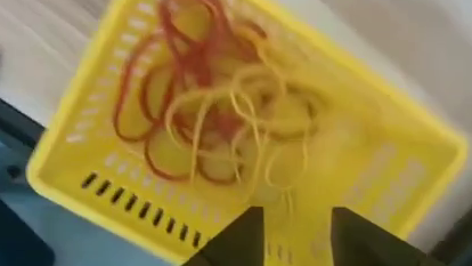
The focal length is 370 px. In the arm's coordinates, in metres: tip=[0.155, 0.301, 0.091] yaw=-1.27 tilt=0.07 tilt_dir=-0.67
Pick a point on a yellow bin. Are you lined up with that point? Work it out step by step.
Yellow bin: at (376, 194)
Where the gripper would land: (273, 131)
Gap right in the image ≈ 0.051 m
Gap up in the image ≈ -0.025 m
Image right, in the arm's axes = (cos(yaw), sin(yaw)) = (cos(-1.27), sin(-1.27)) = (0.296, -0.955)
Image up, in the arm's axes = (-sin(yaw), cos(yaw)) = (0.955, 0.296)
Move = gap right * image right + gap up * image up = 0.051 * (0.296, -0.955) + (-0.025) * (0.955, 0.296) = (-0.009, -0.056) m
New position = tip + move = (0.155, 0.301) + (-0.009, -0.056) = (0.146, 0.245) m
Distance to move = sqrt((-0.009)^2 + (-0.056)^2) = 0.057 m
Lined up (within 0.02 m)? 0.057 >= 0.02, so no
